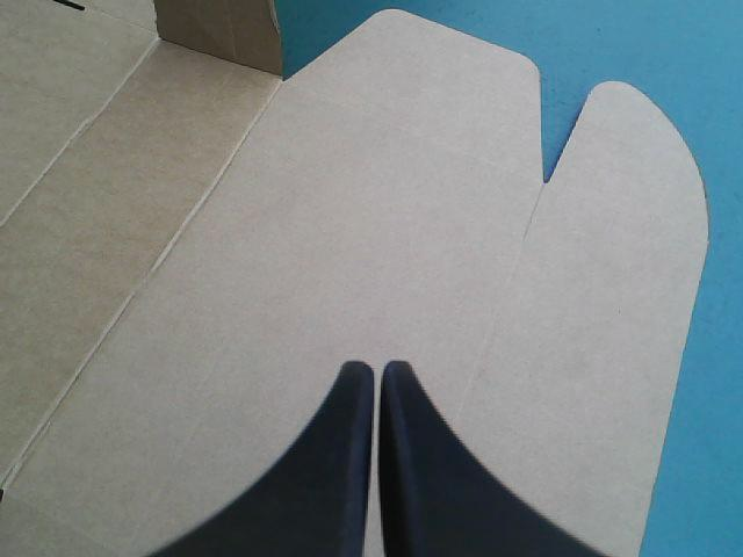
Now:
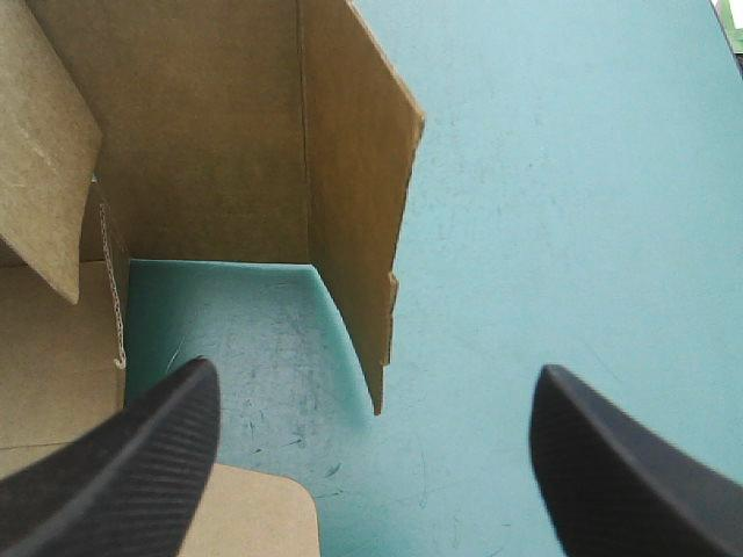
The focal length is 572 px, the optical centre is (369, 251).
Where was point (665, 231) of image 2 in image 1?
out of view
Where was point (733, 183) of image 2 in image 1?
out of view
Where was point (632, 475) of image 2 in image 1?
on the gripper
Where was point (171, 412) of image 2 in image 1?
on the gripper
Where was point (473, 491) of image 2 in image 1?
out of view
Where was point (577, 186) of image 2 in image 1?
out of view
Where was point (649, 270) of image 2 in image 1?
out of view
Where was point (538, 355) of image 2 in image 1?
out of view
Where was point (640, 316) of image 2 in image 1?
out of view
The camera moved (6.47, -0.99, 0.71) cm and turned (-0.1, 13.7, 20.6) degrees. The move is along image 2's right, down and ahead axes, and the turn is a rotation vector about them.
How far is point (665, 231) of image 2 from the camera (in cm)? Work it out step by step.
Match in image 1: out of view, so can't triangulate
Estimated depth ~ 37.4 cm
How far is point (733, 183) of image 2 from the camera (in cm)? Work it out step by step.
Match in image 1: out of view, so can't triangulate
Estimated depth ~ 39.8 cm
